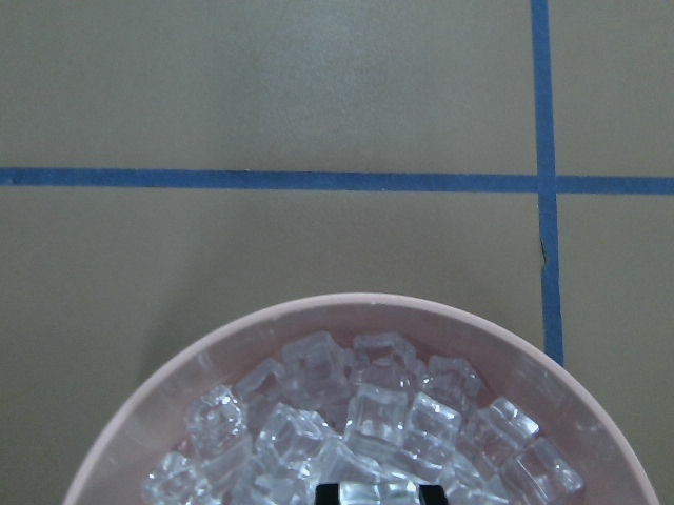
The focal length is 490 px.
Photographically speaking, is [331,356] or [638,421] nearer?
[331,356]

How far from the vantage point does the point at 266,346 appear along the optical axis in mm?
221

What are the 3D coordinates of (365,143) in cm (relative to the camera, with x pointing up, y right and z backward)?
(6.3, 1.6, -28.5)

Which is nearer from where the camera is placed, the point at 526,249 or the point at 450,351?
the point at 450,351

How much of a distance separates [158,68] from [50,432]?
0.21 m

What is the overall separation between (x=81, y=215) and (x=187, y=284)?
0.07m

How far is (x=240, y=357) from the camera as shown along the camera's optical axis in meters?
0.22

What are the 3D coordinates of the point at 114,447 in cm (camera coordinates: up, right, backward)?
(-7.8, -8.9, -19.4)

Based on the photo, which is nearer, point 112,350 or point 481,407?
point 481,407

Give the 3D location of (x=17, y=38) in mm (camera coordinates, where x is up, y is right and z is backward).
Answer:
(128, -193, -290)

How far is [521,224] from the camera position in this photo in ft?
0.92

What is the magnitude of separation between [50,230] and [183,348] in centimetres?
10.2

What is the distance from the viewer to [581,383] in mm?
268

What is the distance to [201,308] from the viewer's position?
10.64 inches

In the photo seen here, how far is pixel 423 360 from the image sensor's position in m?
0.23

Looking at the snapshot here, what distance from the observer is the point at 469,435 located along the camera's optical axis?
0.21m

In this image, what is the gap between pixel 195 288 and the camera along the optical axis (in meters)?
0.27

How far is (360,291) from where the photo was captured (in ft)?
0.89

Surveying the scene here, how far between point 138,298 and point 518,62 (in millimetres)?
262

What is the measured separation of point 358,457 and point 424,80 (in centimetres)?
21.2

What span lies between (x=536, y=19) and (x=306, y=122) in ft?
0.51
